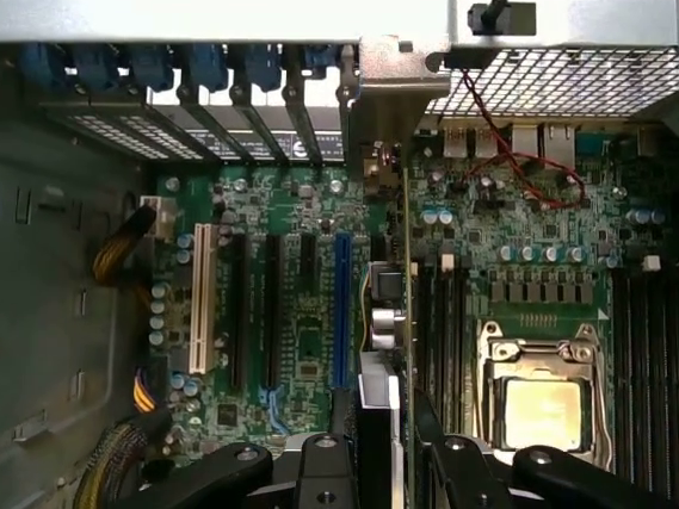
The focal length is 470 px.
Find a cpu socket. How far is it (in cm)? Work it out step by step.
Pixel: (541, 386)
Edge pixels: (480, 395), (605, 395)
Size in the image = 605 − 480 = 125 px
Physical size ≈ 7.1 cm
Depth = focal length × physical size ÷ size in the image = 470 × 7.1 ÷ 125 = 26.7 cm
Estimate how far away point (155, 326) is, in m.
0.27
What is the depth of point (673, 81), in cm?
19.5
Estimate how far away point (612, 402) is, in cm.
27.2
